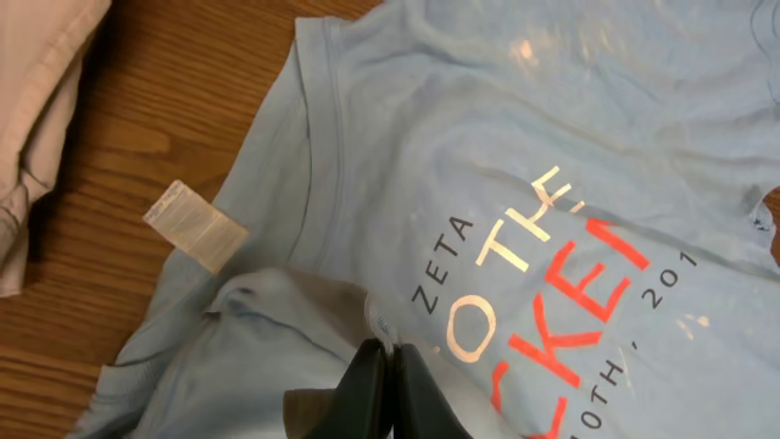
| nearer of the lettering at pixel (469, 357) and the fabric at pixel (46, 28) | The fabric. |
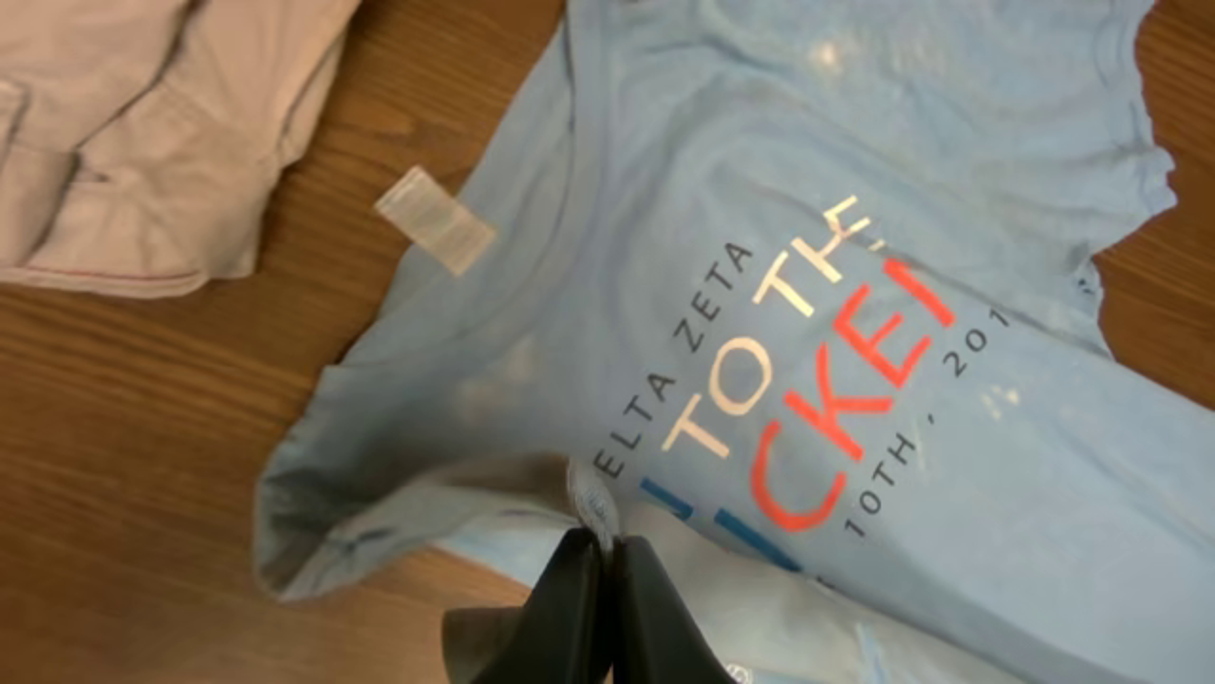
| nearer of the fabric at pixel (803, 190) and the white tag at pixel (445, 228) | The white tag. |
